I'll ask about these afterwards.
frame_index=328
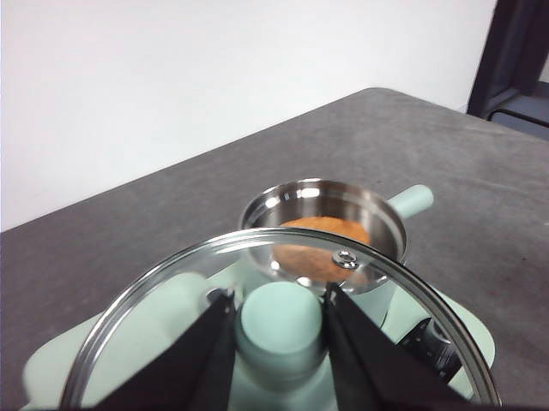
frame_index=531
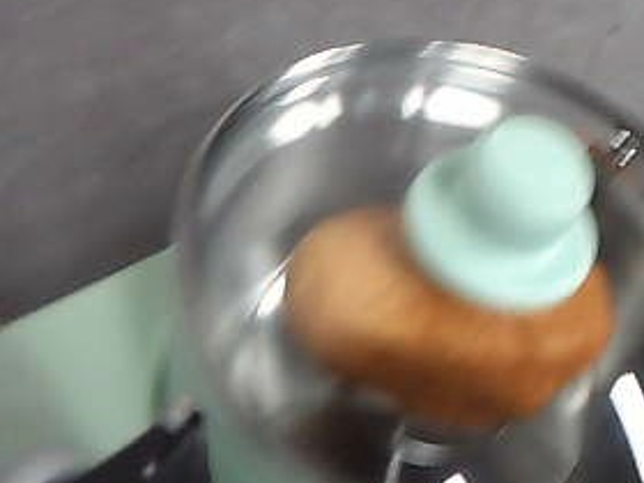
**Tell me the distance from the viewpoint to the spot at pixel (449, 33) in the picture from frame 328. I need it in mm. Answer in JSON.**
{"value_mm": 1190}

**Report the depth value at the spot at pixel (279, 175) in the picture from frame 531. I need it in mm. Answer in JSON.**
{"value_mm": 292}

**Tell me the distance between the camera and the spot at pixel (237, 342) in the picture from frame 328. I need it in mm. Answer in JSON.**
{"value_mm": 106}

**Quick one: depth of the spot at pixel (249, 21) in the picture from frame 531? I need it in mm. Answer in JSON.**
{"value_mm": 515}

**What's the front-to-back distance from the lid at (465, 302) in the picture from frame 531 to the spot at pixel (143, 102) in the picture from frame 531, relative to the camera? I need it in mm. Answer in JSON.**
{"value_mm": 203}

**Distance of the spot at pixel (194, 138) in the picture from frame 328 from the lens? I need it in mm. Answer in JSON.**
{"value_mm": 730}

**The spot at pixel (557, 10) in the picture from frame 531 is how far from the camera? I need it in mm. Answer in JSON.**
{"value_mm": 569}

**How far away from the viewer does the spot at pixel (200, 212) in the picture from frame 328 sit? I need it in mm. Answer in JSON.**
{"value_mm": 606}

